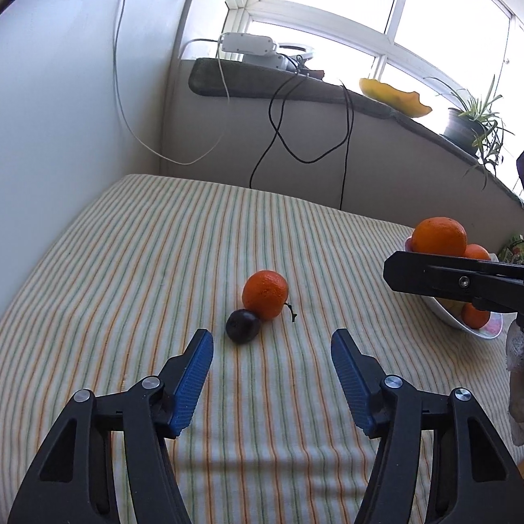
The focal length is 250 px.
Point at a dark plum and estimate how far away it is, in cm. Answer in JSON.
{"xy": [242, 325], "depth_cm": 16.1}
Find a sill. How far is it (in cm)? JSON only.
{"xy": [243, 81], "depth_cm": 36.5}
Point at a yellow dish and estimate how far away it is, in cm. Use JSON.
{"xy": [395, 97], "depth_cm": 39.3}
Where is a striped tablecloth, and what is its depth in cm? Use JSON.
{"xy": [115, 284], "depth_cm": 17.1}
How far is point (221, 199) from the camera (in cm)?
29.9
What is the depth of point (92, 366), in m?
0.12
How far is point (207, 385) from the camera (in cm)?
13.6
